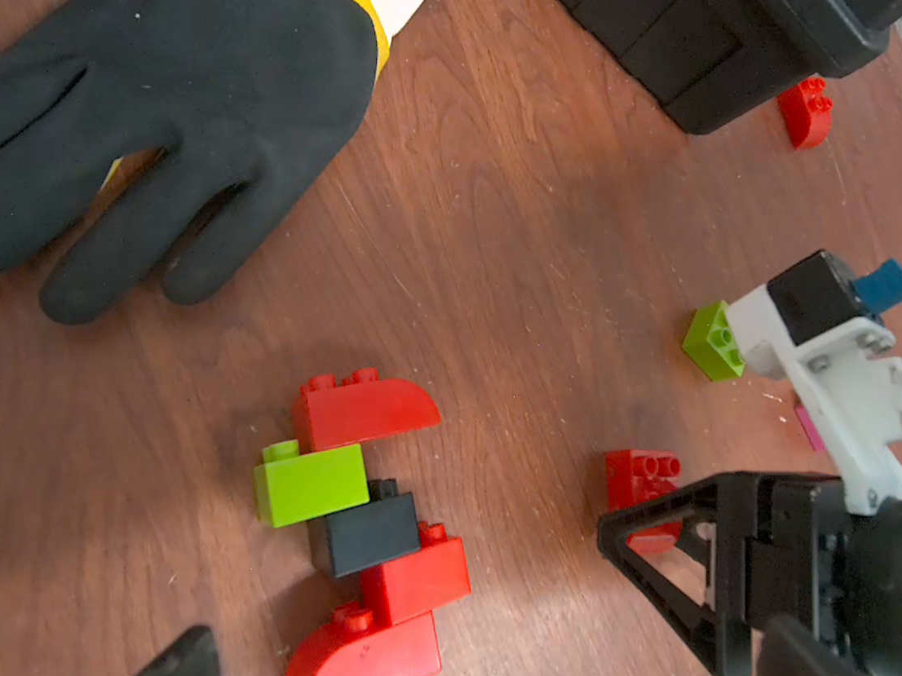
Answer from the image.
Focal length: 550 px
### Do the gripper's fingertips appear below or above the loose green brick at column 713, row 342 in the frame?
below

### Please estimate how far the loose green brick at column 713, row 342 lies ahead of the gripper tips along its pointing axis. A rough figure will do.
22 centimeters

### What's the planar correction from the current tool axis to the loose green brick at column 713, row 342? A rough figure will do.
right by 13 centimeters / down by 6 centimeters

